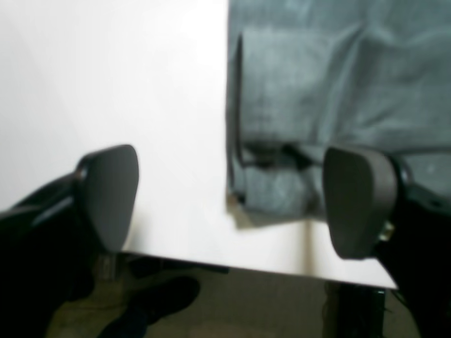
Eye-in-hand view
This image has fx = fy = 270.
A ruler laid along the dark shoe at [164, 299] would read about 197 mm.
